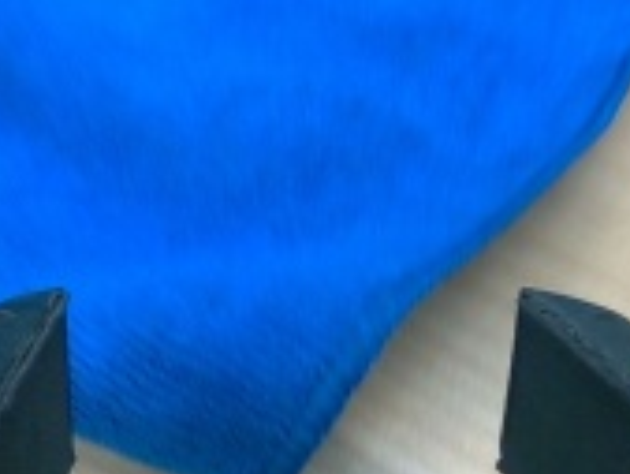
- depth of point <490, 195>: 0.17 m
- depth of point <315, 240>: 0.16 m
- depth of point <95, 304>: 0.15 m
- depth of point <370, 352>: 0.15 m
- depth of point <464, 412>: 0.15 m
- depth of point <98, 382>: 0.14 m
